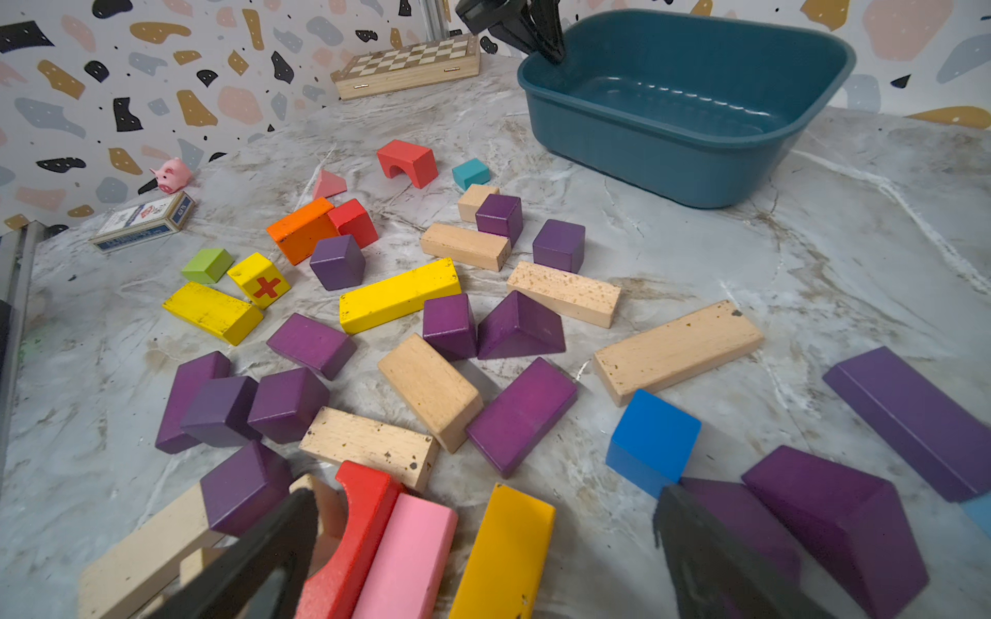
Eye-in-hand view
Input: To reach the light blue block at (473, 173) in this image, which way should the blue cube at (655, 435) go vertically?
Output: up
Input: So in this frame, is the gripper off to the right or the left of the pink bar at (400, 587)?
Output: right
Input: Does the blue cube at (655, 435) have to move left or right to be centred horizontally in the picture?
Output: left
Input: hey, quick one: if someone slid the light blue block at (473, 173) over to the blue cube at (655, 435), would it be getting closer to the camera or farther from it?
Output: closer
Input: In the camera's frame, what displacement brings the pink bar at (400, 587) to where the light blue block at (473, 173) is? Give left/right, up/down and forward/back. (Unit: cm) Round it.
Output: 2 cm to the right / 24 cm up / 21 cm forward
